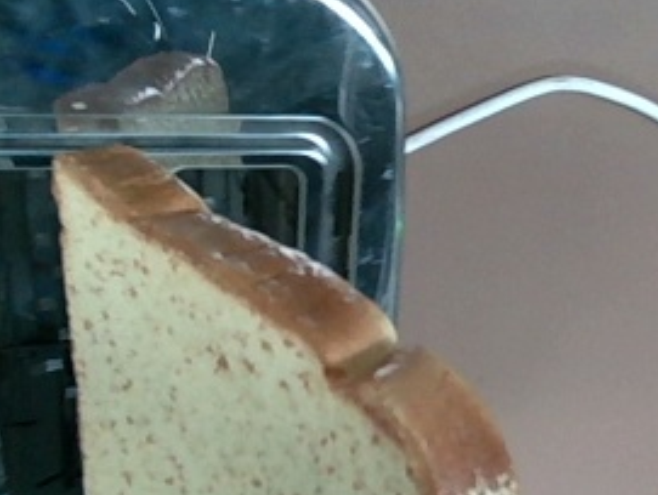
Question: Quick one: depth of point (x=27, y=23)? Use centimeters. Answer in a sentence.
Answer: The camera is separated from point (x=27, y=23) by 24 centimeters.

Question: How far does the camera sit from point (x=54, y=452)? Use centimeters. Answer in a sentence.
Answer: Relative to the camera, point (x=54, y=452) sits at a depth of 31 centimeters.

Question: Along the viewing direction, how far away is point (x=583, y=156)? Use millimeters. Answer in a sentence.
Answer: Relative to the camera, point (x=583, y=156) sits at a depth of 502 millimeters.

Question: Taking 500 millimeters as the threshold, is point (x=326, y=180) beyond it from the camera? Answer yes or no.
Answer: no

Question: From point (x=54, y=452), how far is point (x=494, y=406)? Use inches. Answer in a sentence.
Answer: The real-world distance between point (x=54, y=452) and point (x=494, y=406) is approximately 12 inches.

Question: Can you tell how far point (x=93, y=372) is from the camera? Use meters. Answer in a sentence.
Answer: From where the picture was taken, point (x=93, y=372) is about 0.22 meters away.

